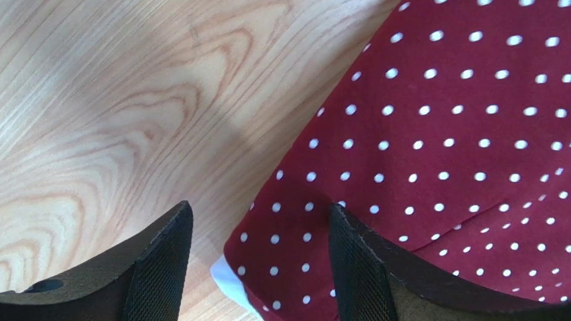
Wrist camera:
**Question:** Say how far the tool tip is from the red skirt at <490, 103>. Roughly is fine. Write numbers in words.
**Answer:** ten centimetres

